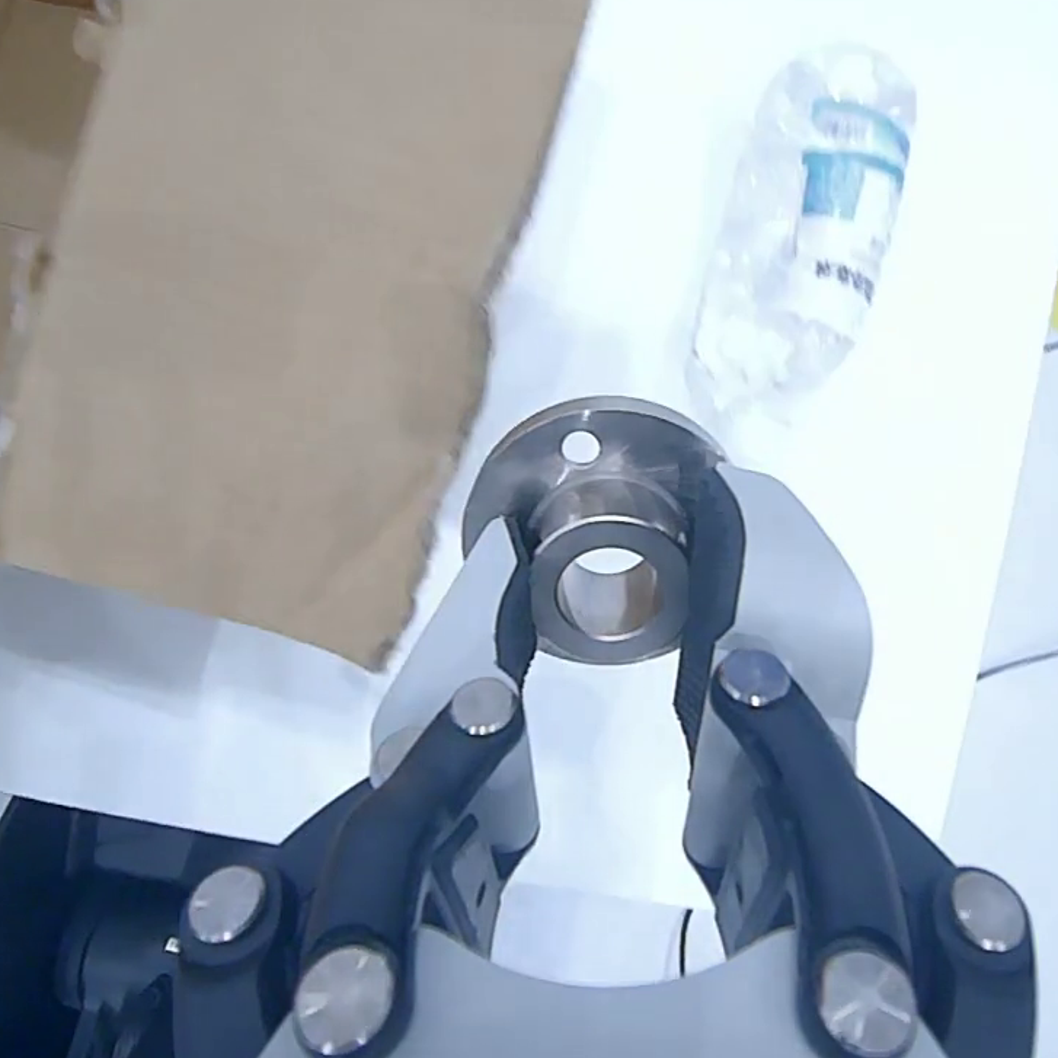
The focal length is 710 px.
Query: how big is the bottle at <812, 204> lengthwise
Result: approx. 16.4 centimetres
